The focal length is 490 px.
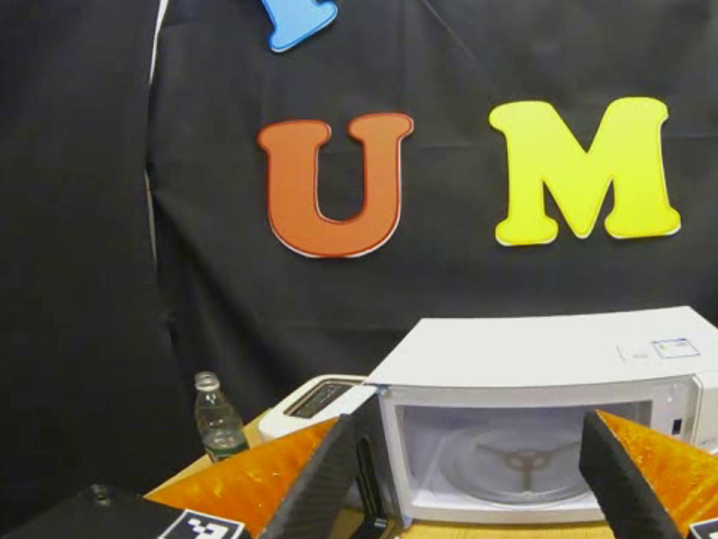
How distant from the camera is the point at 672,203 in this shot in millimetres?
679

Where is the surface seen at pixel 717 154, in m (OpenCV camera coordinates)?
(0.615, -0.216, 0.633)

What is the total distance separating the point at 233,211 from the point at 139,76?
0.396m

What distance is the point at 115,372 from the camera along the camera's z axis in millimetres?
861

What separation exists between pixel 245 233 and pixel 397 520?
63.6 cm

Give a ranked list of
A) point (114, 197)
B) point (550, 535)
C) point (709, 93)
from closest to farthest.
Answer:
point (550, 535) → point (709, 93) → point (114, 197)

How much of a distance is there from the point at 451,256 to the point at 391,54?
1.457 ft

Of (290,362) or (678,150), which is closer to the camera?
(678,150)

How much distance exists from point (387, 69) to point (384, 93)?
5.5 centimetres

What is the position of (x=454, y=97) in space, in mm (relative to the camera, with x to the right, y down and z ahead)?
(163, -349, 791)

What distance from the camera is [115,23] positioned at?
785 millimetres

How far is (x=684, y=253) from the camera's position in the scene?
675 mm

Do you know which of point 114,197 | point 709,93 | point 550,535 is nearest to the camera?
point 550,535

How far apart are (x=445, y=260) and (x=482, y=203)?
0.130 metres

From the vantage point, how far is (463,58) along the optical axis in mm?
777

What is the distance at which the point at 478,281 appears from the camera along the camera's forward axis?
0.805m

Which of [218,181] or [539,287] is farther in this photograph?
[218,181]

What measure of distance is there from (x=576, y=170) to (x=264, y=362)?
722 mm

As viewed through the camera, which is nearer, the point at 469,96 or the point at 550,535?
the point at 550,535

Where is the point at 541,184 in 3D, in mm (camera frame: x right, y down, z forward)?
(310, -164, 759)

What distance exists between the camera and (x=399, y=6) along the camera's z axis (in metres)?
0.797

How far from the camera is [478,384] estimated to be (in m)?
0.417

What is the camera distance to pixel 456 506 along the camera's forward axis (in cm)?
48.1
